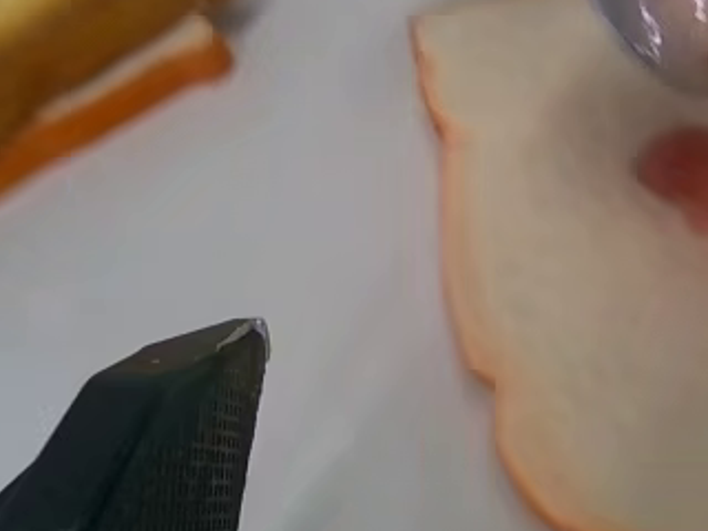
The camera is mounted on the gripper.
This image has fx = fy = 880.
Question: What's the camera's distance to point (523, 184), in m? Return JSON.
Answer: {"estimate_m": 0.171}

Question: Which is the more faraway one, point (233, 421) or point (456, 69)? Return JSON.
Answer: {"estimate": "point (456, 69)"}

Question: Which is further off, point (18, 162) or point (536, 244)? Return JSON.
Answer: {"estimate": "point (18, 162)"}

Question: In terms of depth, which comes first from the camera: point (3, 521) or point (434, 308)? Return JSON.
Answer: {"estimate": "point (3, 521)"}

Question: distance from point (456, 69) to point (523, 184), in m? Return JSON.
Answer: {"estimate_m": 0.036}

